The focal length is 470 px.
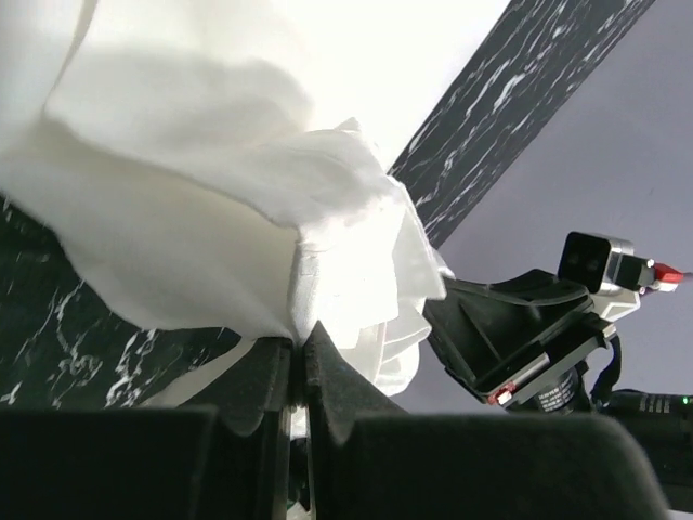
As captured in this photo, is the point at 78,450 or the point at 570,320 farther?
the point at 570,320

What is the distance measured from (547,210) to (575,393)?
406mm

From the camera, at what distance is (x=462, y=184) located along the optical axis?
0.57 metres

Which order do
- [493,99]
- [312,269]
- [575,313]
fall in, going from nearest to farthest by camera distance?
[312,269]
[575,313]
[493,99]

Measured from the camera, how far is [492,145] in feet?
1.78

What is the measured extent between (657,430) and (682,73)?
50.6cm

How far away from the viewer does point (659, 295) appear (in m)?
0.64

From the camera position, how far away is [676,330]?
0.64m

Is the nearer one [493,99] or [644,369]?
[493,99]

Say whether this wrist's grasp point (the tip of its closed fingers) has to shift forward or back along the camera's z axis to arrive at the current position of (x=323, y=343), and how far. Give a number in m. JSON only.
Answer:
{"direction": "back", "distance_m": 0.036}

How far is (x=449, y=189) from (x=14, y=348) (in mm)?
456

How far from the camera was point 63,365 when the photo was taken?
0.816 ft

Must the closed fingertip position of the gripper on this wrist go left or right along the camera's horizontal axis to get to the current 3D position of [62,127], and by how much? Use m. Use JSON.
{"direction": "left", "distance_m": 0.077}

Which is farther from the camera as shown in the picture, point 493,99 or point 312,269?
point 493,99

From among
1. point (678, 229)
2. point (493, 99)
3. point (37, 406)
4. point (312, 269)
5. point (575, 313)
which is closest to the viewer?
point (312, 269)

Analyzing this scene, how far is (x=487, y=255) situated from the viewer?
0.73m

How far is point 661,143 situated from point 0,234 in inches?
28.36

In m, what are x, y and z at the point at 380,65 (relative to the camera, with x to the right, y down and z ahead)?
(0.018, -0.108, 0.264)

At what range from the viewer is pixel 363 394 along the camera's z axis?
8.4 centimetres

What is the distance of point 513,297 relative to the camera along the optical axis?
1.049ft

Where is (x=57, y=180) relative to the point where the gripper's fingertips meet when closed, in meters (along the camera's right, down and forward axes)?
(-0.082, -0.046, 0.001)

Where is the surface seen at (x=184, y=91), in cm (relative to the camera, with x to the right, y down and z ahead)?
(-6.1, -6.3, 17.1)

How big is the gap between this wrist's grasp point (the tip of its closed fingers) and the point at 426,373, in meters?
0.69

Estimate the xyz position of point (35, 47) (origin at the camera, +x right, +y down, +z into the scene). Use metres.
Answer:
(-0.088, -0.060, 0.124)

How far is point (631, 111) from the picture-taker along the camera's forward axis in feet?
2.11

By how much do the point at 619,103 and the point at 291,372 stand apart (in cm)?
70.5
